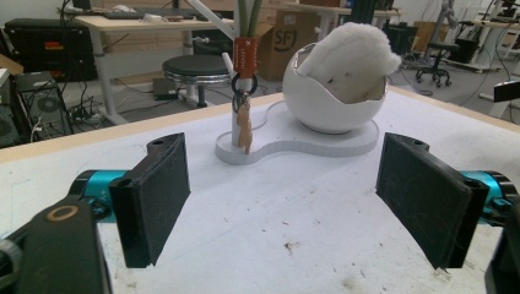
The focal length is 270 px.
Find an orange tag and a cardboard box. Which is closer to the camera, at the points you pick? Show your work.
Orange tag: pixel (244, 52), depth ≈ 25.5 cm
Cardboard box: pixel (283, 37), depth ≈ 251.7 cm
Compare the depths: 25.5 < 251.7
Answer: orange tag
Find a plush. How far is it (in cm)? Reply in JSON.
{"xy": [348, 61], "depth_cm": 31.0}
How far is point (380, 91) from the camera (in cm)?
34.9
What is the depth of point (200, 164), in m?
0.304
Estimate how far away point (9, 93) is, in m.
1.144
